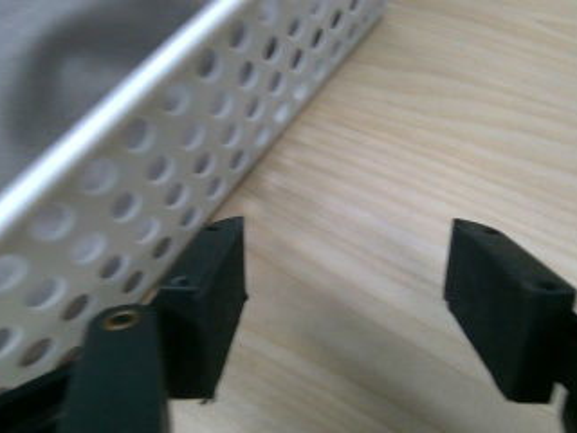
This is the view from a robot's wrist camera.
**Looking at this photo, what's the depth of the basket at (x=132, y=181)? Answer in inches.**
Roughly 4 inches.

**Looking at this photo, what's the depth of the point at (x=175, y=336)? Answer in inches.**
Roughly 3 inches.

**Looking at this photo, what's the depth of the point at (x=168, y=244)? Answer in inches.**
Roughly 5 inches.

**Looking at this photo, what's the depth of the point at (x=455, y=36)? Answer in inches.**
Roughly 8 inches.

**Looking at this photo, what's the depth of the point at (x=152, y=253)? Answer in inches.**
Roughly 5 inches.

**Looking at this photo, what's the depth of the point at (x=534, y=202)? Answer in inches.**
Roughly 6 inches.

